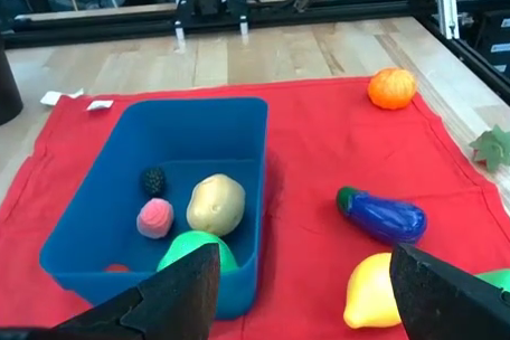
Operator check: the tan potato left or right of TCP?
Left
Does the ray from the fingers go within 1.6 inches of the purple eggplant? Write 1 for yes and 0 for no.
0
how far is the purple eggplant in front of gripper along the direction its pointing
Give it in inches.
5.9 inches
